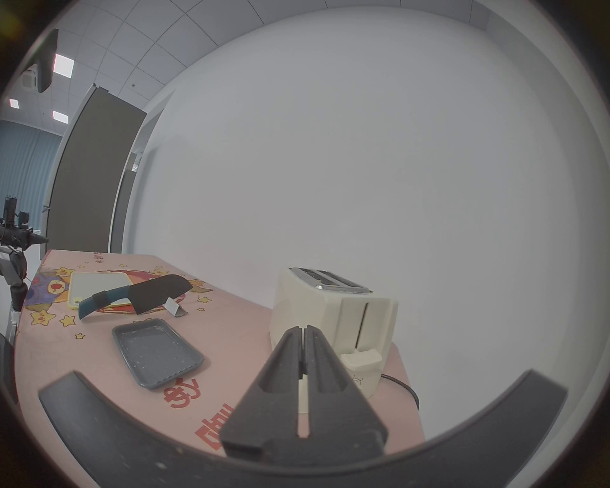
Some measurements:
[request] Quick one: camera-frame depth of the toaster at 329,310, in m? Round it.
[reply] 0.15
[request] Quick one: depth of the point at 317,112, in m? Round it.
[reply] 0.47
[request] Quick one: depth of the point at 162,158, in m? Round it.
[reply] 0.85
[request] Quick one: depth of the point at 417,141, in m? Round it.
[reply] 0.37
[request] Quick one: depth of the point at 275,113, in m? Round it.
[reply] 0.53
